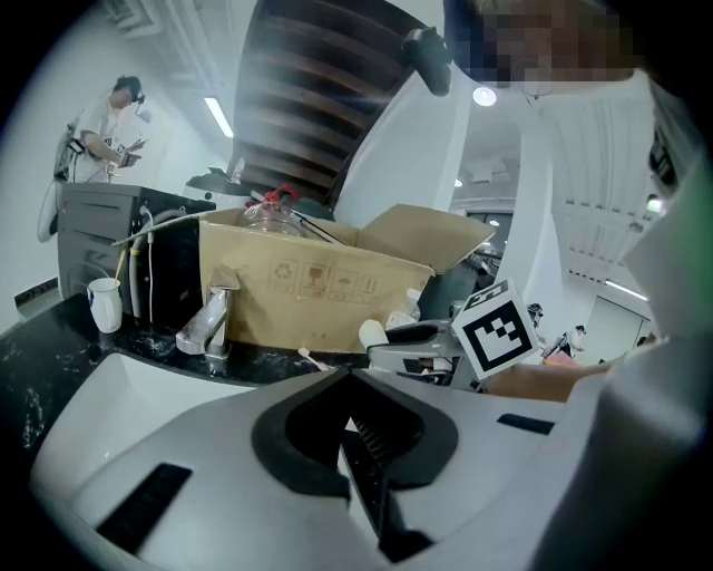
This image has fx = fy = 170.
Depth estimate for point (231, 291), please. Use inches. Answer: I'd say 10.2 in.
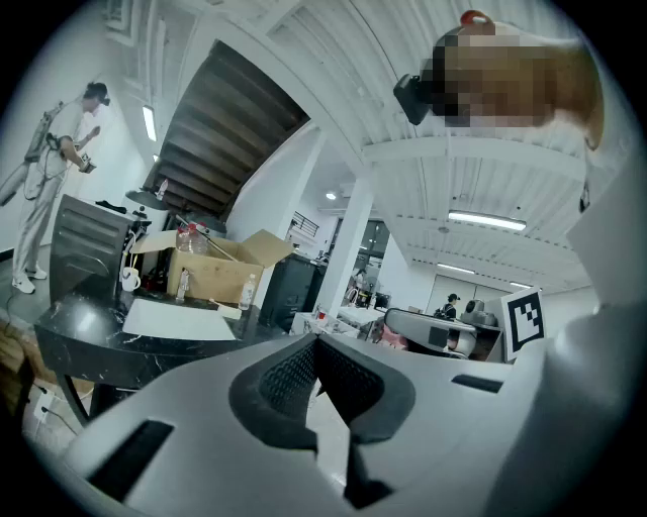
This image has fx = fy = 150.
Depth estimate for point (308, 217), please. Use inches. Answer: I'd say 231.9 in.
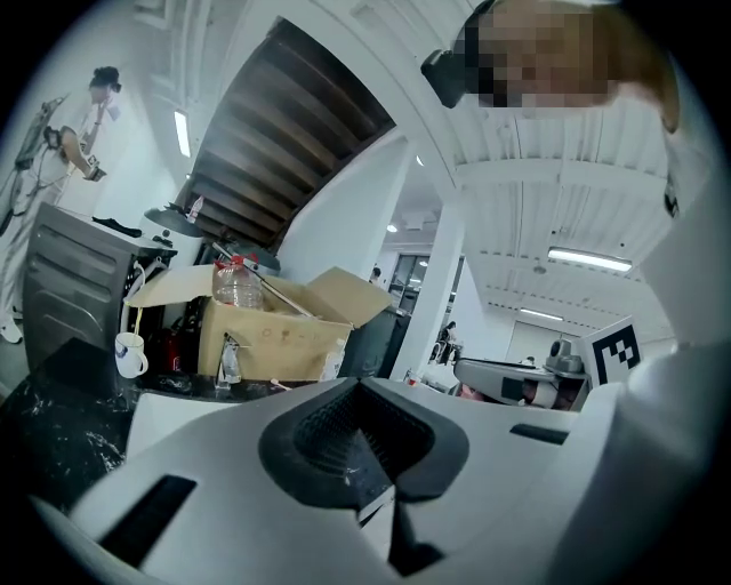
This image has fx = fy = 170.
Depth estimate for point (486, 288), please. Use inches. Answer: I'd say 165.0 in.
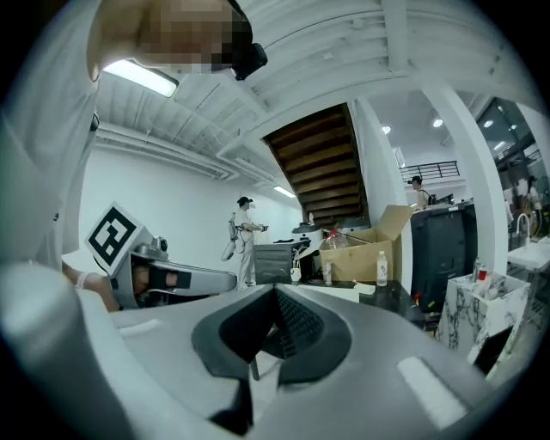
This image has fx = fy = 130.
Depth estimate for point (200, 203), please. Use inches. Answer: I'd say 89.7 in.
